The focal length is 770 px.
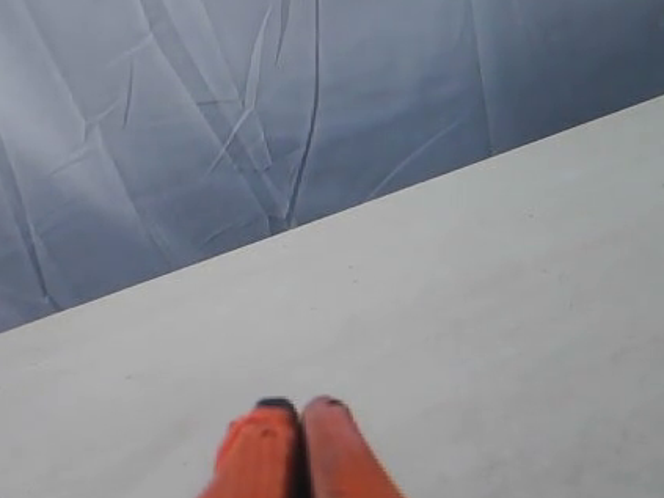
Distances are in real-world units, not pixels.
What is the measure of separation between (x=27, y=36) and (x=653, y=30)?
652 mm

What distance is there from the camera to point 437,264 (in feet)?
2.079

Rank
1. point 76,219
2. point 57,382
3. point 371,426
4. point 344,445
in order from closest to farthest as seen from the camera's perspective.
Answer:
point 344,445, point 371,426, point 57,382, point 76,219

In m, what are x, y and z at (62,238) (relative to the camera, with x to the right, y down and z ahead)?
(-0.282, -0.012, 0.797)

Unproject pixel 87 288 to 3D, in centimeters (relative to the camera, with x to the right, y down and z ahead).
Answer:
(-26.7, 4.3, 83.3)

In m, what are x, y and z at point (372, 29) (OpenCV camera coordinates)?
(0.041, -0.221, 0.782)

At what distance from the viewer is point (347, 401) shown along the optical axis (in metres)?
0.534

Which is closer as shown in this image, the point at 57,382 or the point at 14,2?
the point at 57,382

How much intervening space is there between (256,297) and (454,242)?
6.79 inches

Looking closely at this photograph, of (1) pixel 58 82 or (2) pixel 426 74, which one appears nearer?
(1) pixel 58 82

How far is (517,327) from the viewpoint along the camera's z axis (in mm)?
558

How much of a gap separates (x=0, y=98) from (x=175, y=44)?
6.68 inches

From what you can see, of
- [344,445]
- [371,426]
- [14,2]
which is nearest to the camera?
[344,445]

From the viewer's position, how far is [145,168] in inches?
31.30

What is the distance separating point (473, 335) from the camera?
56.1cm

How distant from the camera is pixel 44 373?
2.053ft

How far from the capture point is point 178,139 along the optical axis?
790 mm

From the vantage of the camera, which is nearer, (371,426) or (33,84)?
(371,426)

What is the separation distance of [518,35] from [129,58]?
403mm

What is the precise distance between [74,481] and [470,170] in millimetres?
441

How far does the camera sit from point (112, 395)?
587 millimetres

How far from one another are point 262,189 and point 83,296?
0.748ft

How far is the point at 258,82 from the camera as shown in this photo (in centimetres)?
78.2
